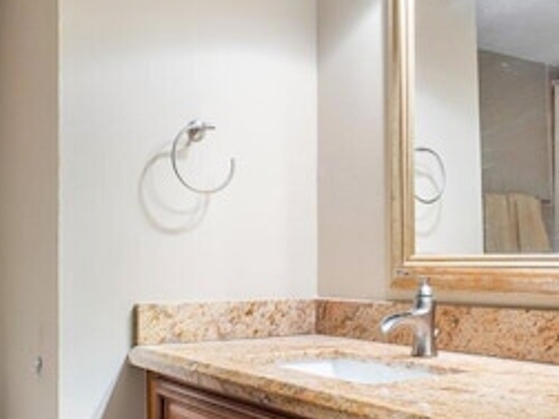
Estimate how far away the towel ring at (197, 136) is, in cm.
174.8
